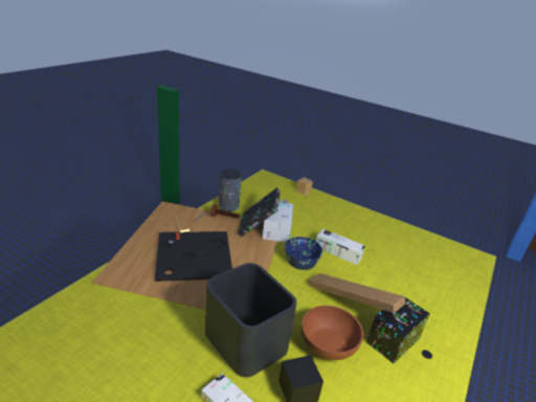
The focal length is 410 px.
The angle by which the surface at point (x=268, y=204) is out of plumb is 43 degrees.
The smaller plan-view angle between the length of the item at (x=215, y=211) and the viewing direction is 79 degrees.
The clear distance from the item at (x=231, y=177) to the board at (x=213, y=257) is 12.0 centimeters.
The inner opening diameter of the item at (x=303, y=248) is 9.9 centimeters.
